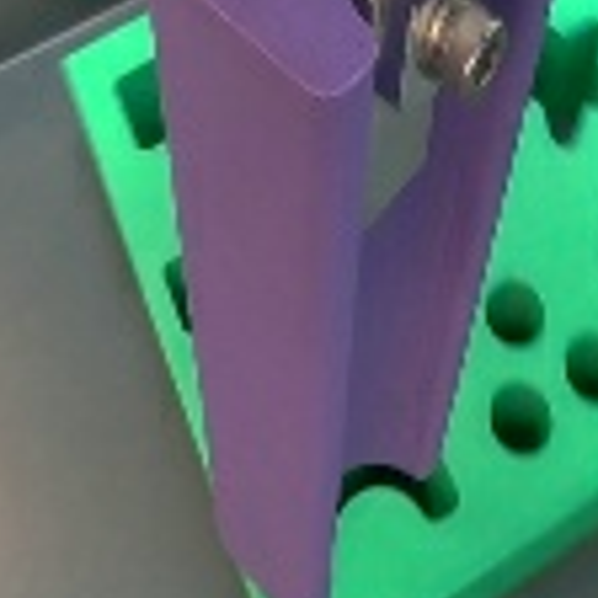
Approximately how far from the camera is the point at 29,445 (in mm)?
346

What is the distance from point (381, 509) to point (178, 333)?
89 millimetres

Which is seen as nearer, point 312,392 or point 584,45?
point 312,392

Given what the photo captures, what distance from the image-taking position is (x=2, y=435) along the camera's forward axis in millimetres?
348

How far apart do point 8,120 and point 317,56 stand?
342mm

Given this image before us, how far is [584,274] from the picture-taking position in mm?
312

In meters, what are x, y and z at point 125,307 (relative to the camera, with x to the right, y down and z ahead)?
(-0.078, 0.003, 0.370)

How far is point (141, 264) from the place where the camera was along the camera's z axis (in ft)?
1.050

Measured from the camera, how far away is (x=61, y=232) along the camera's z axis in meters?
0.387

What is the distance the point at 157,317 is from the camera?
1.020ft

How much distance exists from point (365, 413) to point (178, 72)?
111 millimetres

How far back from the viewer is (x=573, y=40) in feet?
1.188

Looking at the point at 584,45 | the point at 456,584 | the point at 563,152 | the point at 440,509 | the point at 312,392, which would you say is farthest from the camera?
the point at 584,45

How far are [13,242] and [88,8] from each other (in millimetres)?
111

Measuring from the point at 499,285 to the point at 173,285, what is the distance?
0.125 metres

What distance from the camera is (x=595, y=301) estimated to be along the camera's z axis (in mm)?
308

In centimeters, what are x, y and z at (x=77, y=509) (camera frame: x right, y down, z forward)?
(-9.0, 6.4, 33.5)

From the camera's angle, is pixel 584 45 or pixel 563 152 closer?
pixel 563 152

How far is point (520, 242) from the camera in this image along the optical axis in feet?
1.044

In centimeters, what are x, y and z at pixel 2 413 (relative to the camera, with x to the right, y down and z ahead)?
(-12.7, 3.7, 35.2)

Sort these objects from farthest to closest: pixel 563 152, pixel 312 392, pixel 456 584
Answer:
pixel 563 152 > pixel 456 584 > pixel 312 392

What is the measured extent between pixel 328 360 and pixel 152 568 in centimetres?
20.4
